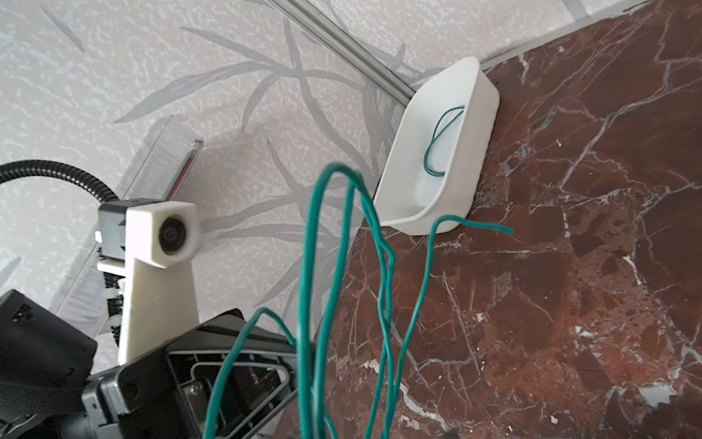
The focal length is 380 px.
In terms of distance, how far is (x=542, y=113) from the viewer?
1.531ft

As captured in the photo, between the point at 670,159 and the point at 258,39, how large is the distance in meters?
0.667

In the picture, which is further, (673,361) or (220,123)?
(220,123)

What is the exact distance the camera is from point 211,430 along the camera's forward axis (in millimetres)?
193

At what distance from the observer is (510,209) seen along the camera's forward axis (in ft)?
1.460

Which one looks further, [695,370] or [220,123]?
[220,123]

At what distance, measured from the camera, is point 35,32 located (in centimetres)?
59.9

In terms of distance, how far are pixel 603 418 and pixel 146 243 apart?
331 millimetres

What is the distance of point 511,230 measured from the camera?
427 mm

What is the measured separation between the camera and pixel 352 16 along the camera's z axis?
72.3cm

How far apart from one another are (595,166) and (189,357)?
0.388 meters

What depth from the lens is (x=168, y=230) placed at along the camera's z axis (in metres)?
0.219

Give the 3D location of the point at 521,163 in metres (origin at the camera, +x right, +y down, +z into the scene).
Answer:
(0.208, -0.064, 0.461)

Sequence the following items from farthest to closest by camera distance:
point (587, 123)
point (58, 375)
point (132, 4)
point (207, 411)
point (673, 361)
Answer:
point (132, 4) → point (587, 123) → point (673, 361) → point (58, 375) → point (207, 411)

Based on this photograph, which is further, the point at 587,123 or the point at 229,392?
the point at 587,123

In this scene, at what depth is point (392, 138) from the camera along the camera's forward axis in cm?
86.2

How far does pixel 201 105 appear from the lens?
699 mm

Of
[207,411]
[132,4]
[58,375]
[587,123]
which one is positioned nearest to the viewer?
[207,411]

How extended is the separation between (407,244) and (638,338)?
0.342 metres

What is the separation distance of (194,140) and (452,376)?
1.591ft

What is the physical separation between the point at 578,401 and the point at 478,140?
1.029 ft

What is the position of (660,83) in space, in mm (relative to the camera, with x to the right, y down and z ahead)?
(292, -120, 353)

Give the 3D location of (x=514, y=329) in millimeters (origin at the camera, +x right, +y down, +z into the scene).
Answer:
(163, 103, 372)
